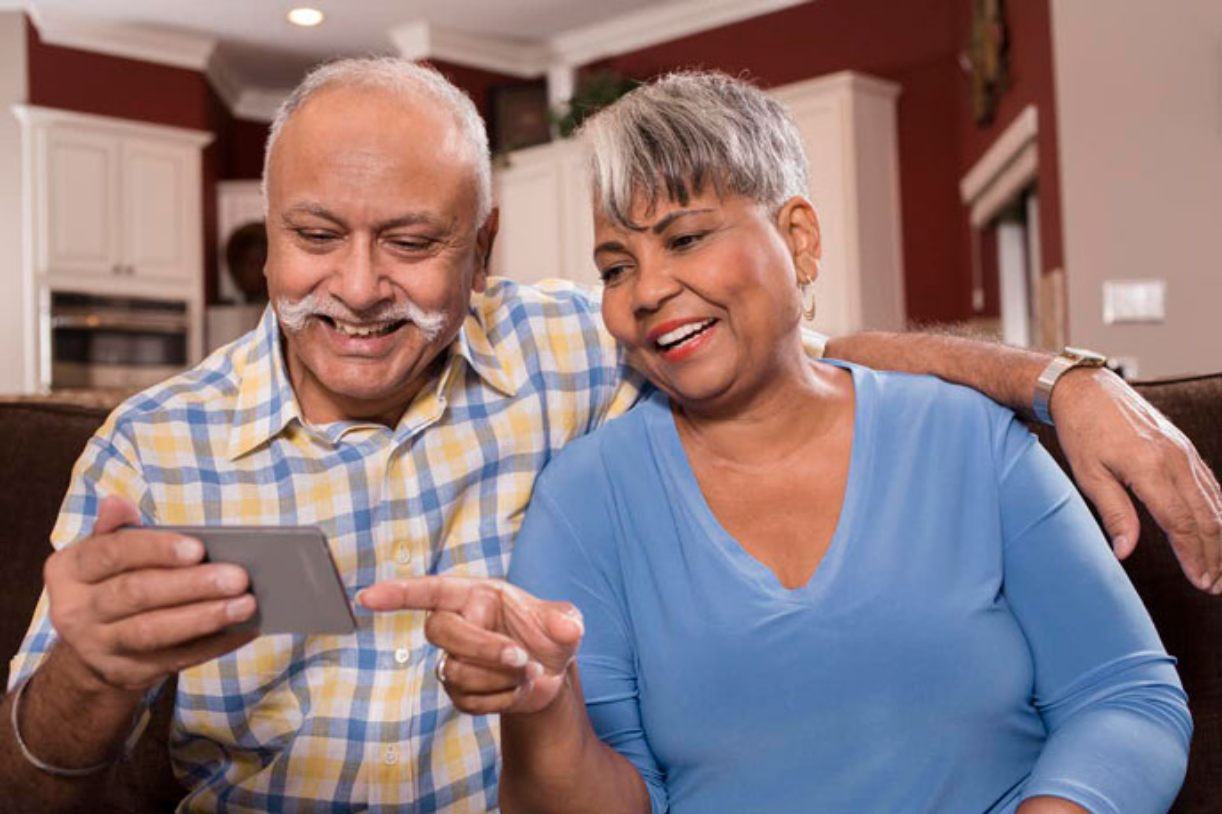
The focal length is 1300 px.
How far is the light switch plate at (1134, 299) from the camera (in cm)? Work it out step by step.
Edges: (1101, 301), (1166, 301)
Actual size ≈ 20.7 cm
Apparent size = 1166 − 1101 = 65 px
Distance from the camera = focal length × actual size / apparent size = 1300 × 20.7 / 65 = 414.0 cm
